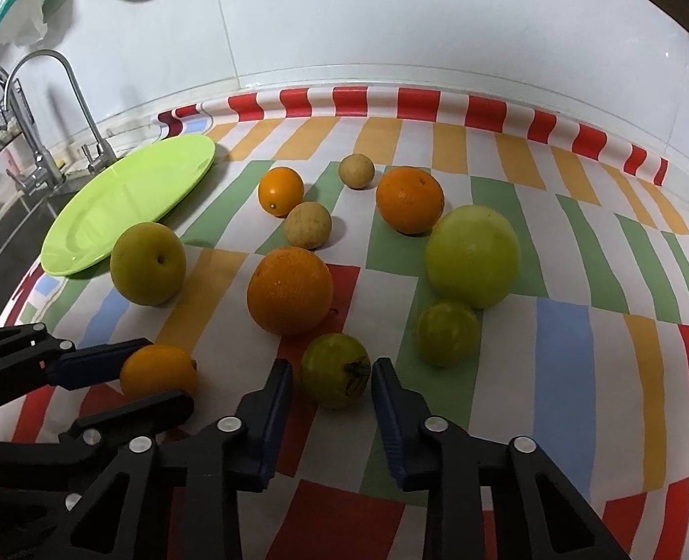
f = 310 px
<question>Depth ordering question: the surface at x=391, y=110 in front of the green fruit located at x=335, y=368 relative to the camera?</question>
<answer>nope</answer>
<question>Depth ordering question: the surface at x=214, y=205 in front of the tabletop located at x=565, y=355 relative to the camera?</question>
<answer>nope</answer>
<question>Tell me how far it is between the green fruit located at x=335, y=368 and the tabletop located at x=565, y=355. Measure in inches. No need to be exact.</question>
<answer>They're about 5 in apart.</answer>
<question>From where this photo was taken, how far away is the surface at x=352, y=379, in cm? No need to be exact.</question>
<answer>About 11 cm from the camera.</answer>
